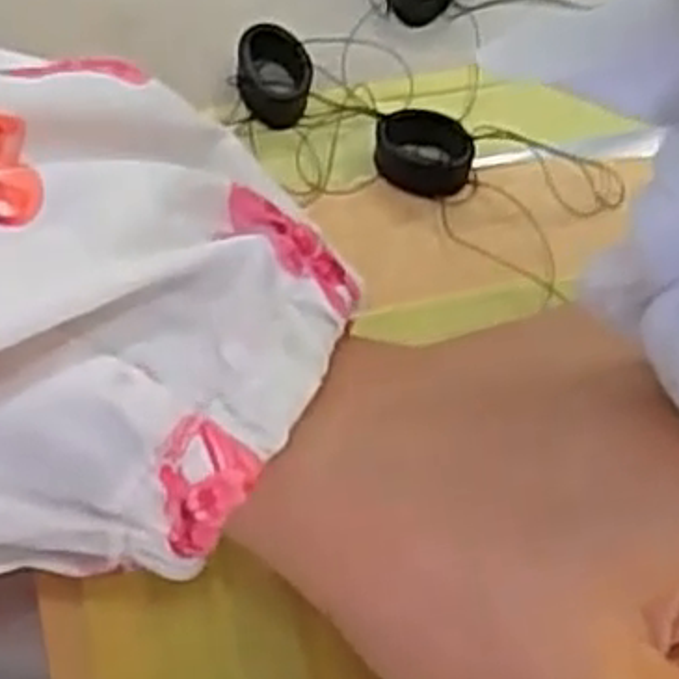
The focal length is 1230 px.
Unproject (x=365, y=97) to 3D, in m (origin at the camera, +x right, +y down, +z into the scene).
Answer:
(0.005, -0.052, 0.266)

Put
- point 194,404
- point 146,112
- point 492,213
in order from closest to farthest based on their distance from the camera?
point 194,404
point 146,112
point 492,213

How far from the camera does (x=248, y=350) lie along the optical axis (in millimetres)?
175

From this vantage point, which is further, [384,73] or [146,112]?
[384,73]

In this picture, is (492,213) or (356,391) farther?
(492,213)

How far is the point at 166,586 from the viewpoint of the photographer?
21.4cm

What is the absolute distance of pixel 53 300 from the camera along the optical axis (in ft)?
0.557

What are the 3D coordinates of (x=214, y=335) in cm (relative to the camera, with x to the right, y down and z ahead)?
(-1.8, 0.0, 17.5)

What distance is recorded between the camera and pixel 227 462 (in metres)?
0.173

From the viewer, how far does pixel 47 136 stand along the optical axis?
190 millimetres

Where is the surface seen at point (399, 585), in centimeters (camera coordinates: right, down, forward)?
(0.9, 3.5, 17.7)

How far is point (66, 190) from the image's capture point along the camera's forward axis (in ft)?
0.586

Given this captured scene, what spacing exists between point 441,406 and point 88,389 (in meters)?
0.051

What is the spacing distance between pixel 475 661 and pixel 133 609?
0.064m

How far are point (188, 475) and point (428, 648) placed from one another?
0.043 m

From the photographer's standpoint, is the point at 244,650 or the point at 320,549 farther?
the point at 244,650

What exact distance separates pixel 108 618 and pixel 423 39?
148 mm

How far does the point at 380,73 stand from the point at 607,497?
130 millimetres

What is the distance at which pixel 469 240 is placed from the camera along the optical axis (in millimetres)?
257

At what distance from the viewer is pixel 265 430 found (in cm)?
17.5

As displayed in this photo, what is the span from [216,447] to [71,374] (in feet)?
0.074

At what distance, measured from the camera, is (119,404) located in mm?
171

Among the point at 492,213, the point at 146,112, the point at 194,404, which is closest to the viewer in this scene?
the point at 194,404
